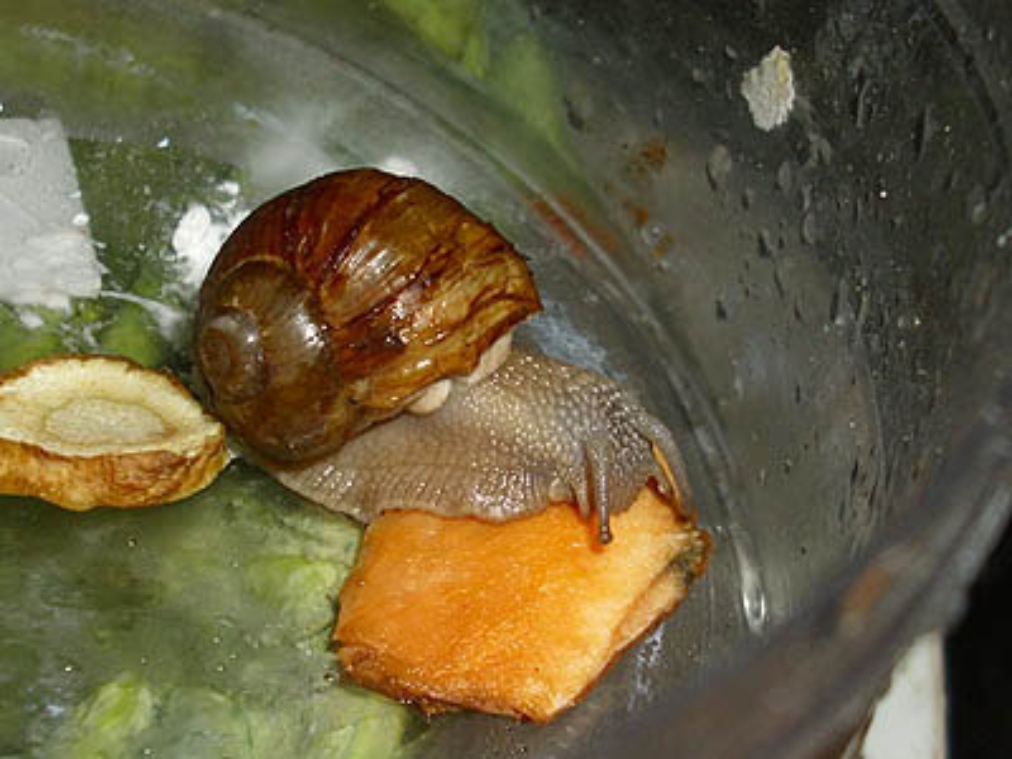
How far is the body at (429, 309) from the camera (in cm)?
14.1
